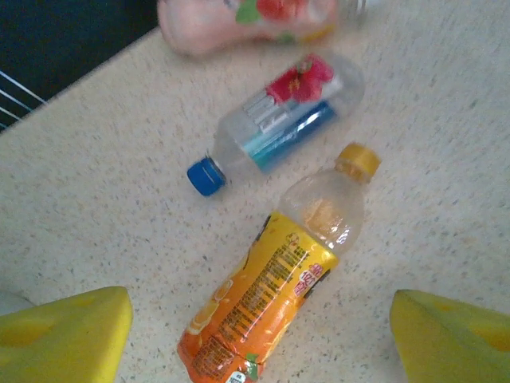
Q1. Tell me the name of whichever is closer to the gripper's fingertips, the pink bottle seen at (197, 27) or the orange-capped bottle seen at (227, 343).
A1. orange-capped bottle

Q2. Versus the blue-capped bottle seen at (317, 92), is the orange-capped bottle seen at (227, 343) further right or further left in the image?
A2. left

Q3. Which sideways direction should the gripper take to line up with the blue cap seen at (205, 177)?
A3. left

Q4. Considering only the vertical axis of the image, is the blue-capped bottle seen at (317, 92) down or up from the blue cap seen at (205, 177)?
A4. up

